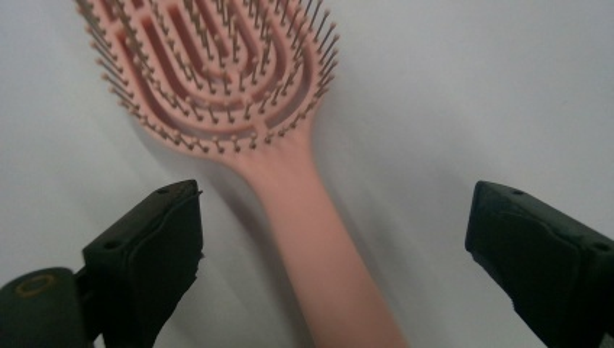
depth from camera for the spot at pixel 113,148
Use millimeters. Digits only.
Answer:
115
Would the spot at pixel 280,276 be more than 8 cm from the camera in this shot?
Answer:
yes
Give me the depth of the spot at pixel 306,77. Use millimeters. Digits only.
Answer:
107
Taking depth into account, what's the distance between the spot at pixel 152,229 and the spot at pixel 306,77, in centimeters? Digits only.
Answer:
6.8
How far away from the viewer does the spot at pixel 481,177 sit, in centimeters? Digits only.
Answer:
13.6
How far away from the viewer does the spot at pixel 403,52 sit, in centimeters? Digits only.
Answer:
13.6
